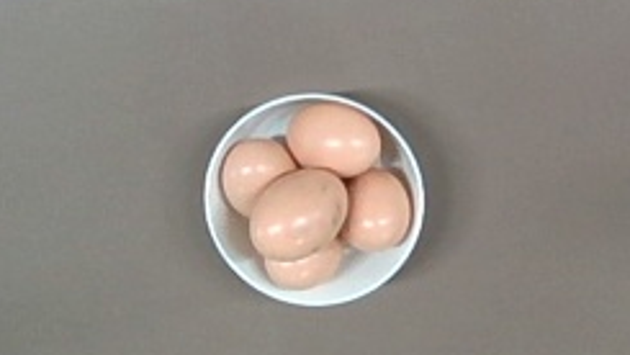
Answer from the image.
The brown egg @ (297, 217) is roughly 5 cm across.
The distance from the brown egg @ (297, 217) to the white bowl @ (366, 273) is 6 cm.
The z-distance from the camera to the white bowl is 55 cm.
